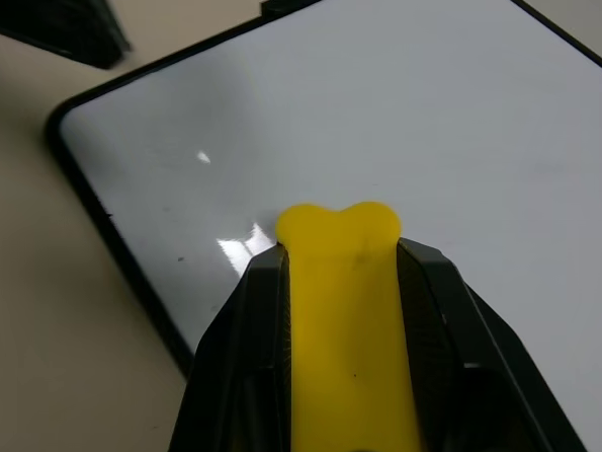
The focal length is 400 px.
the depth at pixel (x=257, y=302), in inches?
About 2.8 inches from the camera.

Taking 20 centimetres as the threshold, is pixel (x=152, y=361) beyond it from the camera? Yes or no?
no

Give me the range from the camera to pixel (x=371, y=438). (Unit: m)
About 0.076 metres from the camera.

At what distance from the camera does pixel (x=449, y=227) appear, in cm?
Approximately 12.2 centimetres.

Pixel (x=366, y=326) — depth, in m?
Depth: 0.087 metres.

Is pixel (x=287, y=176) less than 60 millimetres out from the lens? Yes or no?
no

